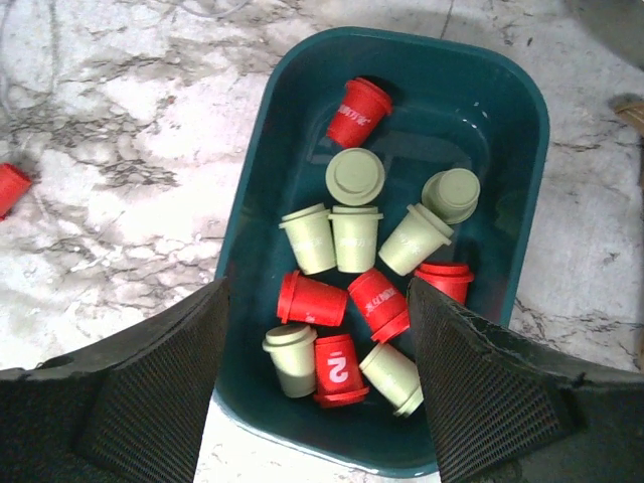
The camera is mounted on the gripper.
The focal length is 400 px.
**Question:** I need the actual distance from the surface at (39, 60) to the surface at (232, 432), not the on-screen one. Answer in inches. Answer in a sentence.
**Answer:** The direct distance between the surface at (39, 60) and the surface at (232, 432) works out to 13.6 inches.

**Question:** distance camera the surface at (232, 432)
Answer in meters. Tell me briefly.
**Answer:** The surface at (232, 432) is at a depth of 0.289 meters.

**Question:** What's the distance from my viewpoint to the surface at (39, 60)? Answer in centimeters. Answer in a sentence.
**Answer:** The estimated depth of the surface at (39, 60) from the camera is 33.3 centimeters.

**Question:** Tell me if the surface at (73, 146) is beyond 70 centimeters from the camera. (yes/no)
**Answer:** No

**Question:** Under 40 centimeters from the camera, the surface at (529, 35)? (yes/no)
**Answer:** Yes

